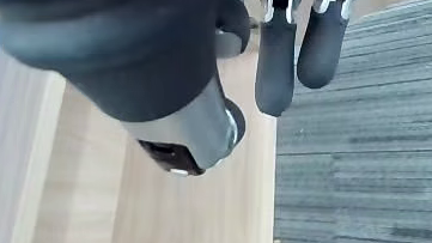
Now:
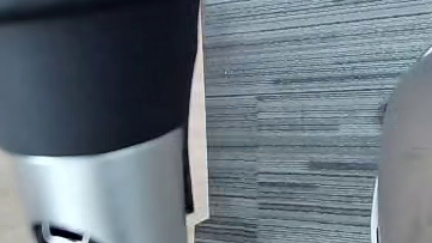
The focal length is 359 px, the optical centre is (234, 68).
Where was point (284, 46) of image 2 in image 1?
[360, 103]
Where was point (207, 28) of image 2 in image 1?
hidden
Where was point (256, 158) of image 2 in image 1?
[334, 220]
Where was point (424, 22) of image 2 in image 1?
out of view
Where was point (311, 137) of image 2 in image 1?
[394, 200]
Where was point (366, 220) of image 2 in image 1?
out of view
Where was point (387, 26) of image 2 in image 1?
out of view
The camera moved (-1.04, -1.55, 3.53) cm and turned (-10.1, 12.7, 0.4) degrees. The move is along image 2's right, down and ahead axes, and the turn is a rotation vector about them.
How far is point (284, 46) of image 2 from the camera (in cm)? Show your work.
In image 1: (360, 103)
Lens distortion: small
Corrected for the turn = (360, 103) rotated by (10.1, -12.7, -0.4) degrees = (276, 39)
Parallax in x = 276 - 284 = -8 px, too small to triangulate
Estimated depth ≈ 65.8 cm
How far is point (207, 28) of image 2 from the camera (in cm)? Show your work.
In image 1: hidden, so can't triangulate
Estimated depth ≈ 72.1 cm
